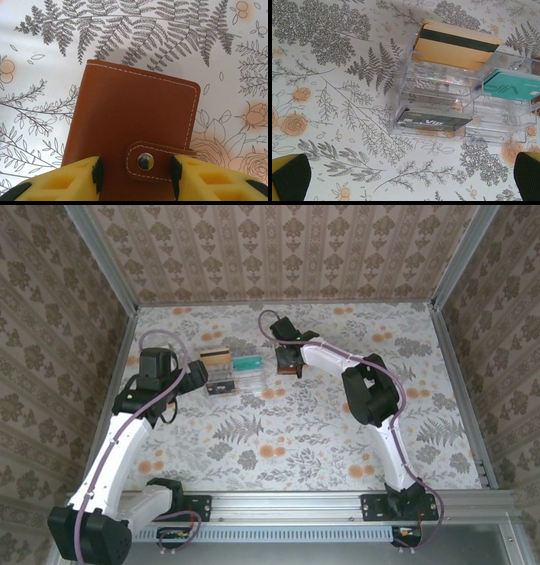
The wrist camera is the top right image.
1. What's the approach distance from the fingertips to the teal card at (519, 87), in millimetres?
171mm
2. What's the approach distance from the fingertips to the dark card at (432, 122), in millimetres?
158mm
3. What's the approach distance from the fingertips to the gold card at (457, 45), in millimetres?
159mm
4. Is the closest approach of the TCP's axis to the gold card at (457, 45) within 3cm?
no
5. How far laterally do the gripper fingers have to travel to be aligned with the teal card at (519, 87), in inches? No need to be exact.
right by 6in
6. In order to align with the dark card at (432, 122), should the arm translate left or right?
right
